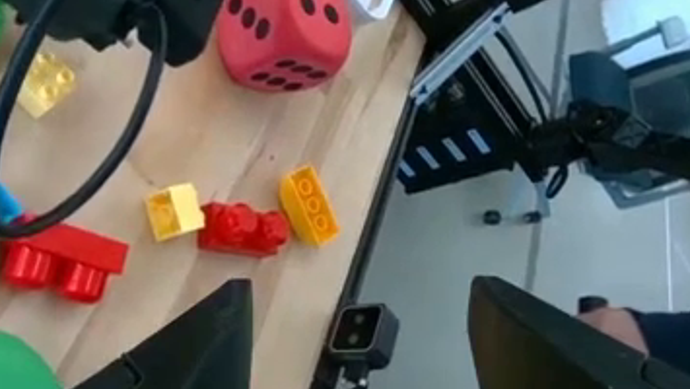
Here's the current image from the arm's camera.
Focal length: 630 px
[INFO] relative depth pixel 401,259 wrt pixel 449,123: 117.7 centimeters
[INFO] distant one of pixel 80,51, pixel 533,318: pixel 80,51
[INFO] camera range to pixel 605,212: 361.1 centimeters
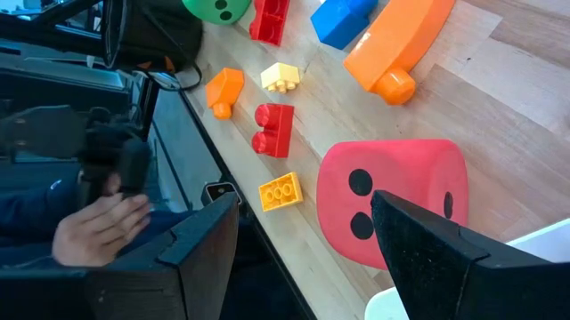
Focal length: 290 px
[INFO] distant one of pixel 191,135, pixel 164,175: pixel 164,175
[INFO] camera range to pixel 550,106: 17.5 centimeters
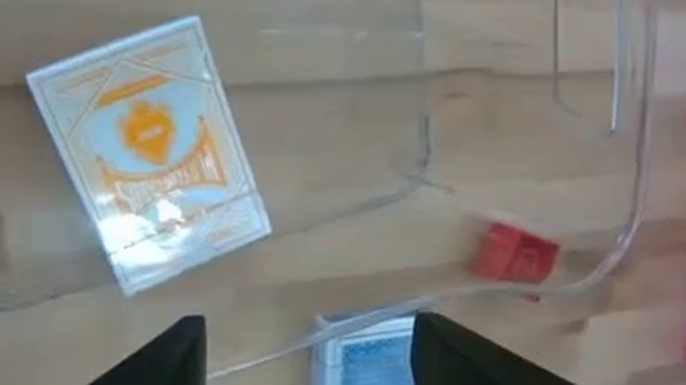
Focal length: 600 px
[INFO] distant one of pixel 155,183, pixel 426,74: pixel 426,74
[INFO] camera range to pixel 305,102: 27.0 centimeters
